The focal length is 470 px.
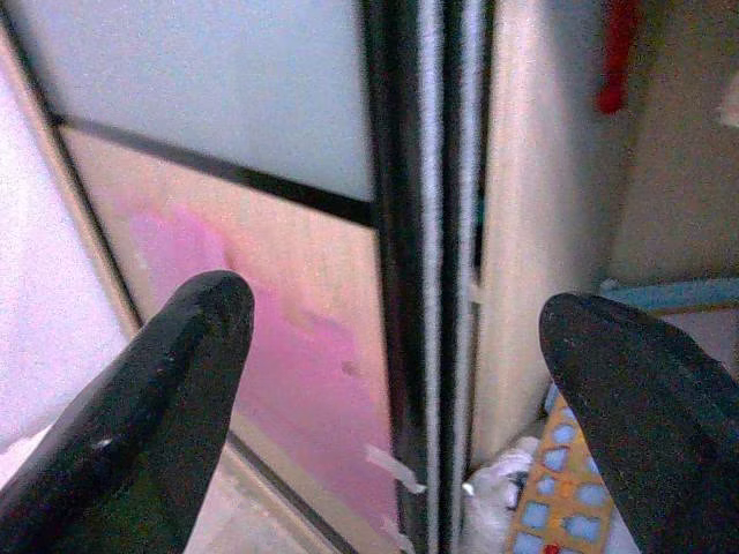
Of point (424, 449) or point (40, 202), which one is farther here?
point (40, 202)

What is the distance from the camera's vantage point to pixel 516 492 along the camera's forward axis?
21.87 inches

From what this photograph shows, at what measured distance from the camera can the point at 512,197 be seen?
42.7cm

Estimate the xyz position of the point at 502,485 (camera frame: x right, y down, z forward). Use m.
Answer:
(0.157, 0.251, 0.563)

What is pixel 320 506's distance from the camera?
74.5 cm

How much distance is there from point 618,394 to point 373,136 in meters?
0.259

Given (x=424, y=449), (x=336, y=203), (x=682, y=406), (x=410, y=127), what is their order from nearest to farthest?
(x=682, y=406) → (x=410, y=127) → (x=336, y=203) → (x=424, y=449)

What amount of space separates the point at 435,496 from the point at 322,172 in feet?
1.161

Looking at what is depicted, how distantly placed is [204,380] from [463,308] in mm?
315

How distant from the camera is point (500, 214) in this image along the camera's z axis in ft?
1.435

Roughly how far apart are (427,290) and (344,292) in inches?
3.45

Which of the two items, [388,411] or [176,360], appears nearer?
[176,360]

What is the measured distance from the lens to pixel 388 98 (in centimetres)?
28.6

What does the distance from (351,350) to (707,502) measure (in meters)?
0.394

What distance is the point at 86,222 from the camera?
88.3 centimetres

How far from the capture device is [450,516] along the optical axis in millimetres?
533

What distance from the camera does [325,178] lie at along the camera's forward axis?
0.369 metres

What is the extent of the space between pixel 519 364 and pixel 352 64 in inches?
15.82

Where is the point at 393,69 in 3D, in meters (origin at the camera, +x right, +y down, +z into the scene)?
(0.012, -0.122, 0.276)

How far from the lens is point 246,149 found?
0.425 meters

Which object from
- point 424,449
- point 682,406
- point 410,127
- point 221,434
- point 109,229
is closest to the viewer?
point 682,406

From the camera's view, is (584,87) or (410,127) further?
(584,87)

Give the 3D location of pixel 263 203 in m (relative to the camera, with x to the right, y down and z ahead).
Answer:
(-0.100, -0.067, 0.433)
